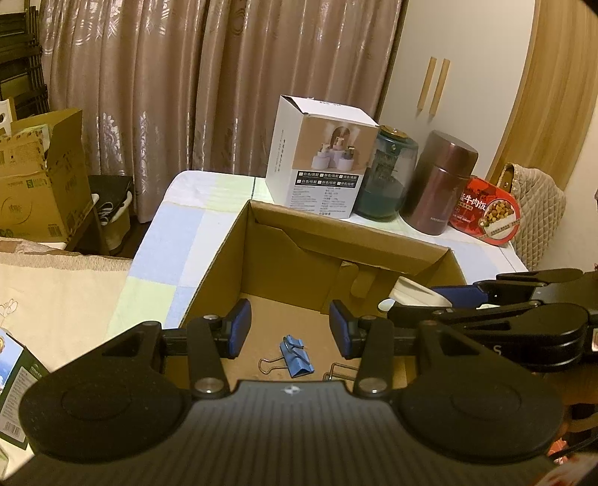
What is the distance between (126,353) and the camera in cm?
7.5

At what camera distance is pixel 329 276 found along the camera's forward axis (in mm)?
289

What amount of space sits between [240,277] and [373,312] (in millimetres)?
162

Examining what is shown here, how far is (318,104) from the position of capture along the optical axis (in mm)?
405

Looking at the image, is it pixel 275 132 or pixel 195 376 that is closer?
pixel 195 376

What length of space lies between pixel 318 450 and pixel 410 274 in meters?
0.26

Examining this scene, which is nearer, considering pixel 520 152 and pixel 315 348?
pixel 315 348

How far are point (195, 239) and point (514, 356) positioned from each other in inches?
15.24

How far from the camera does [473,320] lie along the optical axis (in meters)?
0.13

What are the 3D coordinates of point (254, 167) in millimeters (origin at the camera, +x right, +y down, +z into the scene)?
(-189, -352, 1374)

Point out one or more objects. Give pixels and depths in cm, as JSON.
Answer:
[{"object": "blue binder clip", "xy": [295, 355], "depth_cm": 26.2}]

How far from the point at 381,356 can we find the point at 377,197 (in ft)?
1.47

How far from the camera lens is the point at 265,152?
53.19 inches

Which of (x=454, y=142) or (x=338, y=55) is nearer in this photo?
(x=454, y=142)

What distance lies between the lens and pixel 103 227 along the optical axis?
1081mm

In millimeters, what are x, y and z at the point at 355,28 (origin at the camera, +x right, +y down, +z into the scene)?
(297, -965, 1003)

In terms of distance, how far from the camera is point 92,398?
45 mm

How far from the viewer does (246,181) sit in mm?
543
